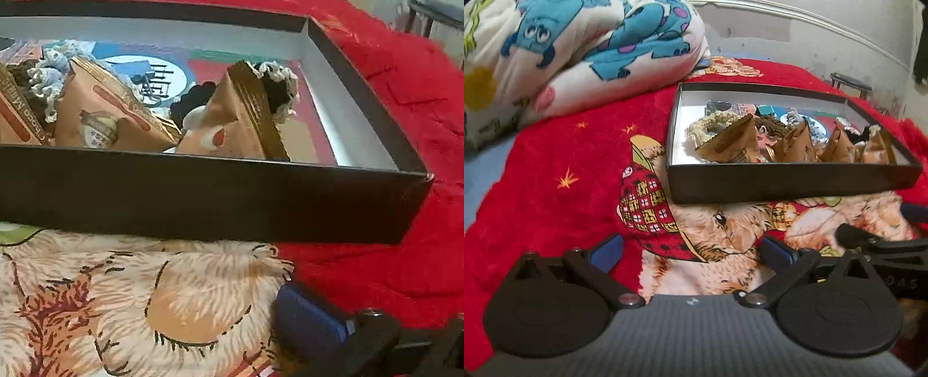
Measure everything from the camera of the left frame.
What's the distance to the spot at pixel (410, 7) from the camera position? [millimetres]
It's about 1152 millimetres away.
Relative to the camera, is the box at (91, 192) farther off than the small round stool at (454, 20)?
no
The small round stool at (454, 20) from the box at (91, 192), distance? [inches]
Somewhere around 48 inches.
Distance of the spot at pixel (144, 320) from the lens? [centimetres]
About 14 centimetres.
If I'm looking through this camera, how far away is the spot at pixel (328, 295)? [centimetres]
It's about 16 centimetres away.
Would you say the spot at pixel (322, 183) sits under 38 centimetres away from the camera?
yes
